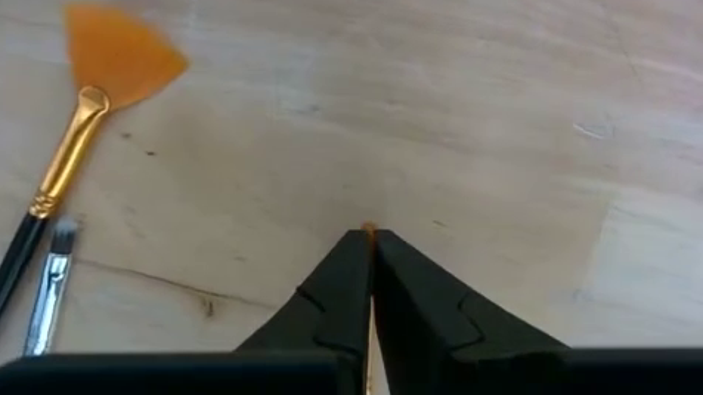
Check the photo: how much farther is the spot at pixel column 291, row 246 than the spot at pixel column 405, row 295? Answer in a sentence.
Answer: I'd say 3.1 centimeters.
distance camera the spot at pixel column 474, row 130
Tell me briefly.
Answer: Depth: 10.4 centimeters.
Check: the spot at pixel column 127, row 332 nearer than 30 centimeters to camera? Write 1 for yes and 0 for no.
Answer: 1
The spot at pixel column 117, row 302 is how far from the camera? Answer in a sentence.
Answer: Its depth is about 11.3 centimeters.
